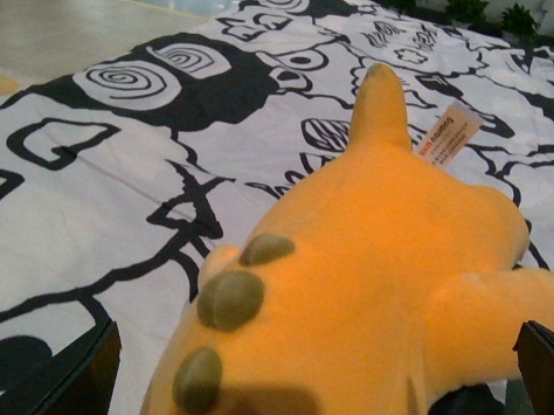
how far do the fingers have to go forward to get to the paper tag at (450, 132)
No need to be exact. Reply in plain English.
Along where the gripper points, the separation between its tips and the paper tag at (450, 132) is 178 millimetres.

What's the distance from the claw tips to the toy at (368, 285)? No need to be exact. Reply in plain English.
The toy at (368, 285) sits 68 millimetres from the gripper's fingertips.

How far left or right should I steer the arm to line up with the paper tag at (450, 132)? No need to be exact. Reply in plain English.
The left/right displacement of the paper tag at (450, 132) relative to the tool tip is 89 millimetres to the right.

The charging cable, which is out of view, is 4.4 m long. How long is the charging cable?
4.4 m

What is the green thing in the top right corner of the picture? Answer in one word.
Plant

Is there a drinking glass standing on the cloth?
No, there isn't.

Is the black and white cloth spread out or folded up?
The cloth is spread out flat.

